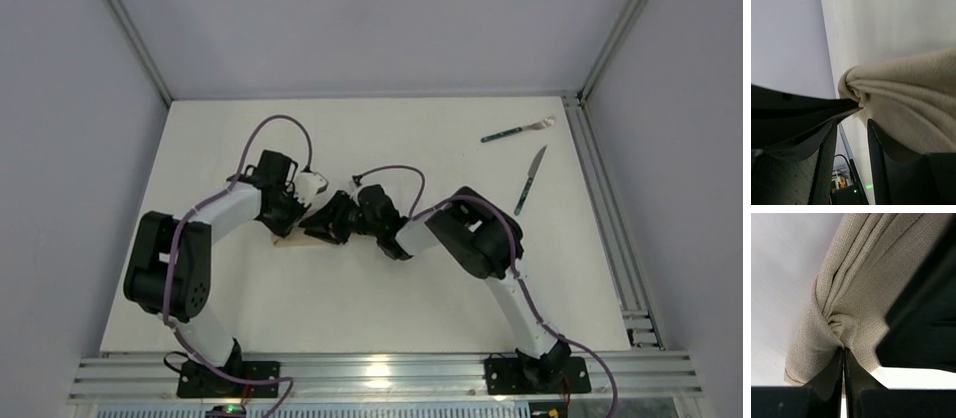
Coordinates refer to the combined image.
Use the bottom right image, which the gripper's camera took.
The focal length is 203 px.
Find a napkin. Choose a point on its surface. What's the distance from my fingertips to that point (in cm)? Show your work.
Where the fingertips would meet: at (842, 353), depth ≈ 14.9 cm
Napkin: at (852, 282), depth ≈ 12.6 cm
Forward = object depth - fingertip depth = 12.6 - 14.9 = -2.3 cm
Right of the fingertips ≈ 0.6 cm
Down from the fingertips ≈ -4.7 cm
Total distance = √(forward² + right² + down²) = √((-2.3)² + 0.6² + (-4.7)²) = 5.3 cm
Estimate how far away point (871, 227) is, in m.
0.11
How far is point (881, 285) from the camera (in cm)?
12.8
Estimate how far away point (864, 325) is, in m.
0.14
